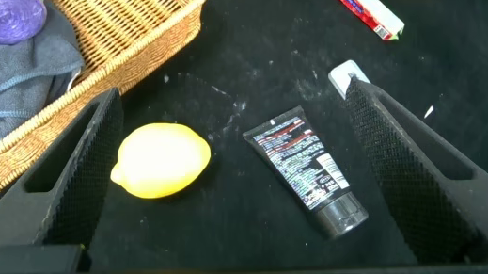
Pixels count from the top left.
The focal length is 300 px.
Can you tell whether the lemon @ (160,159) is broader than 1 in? yes
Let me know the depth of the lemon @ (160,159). approx. 10.0 in
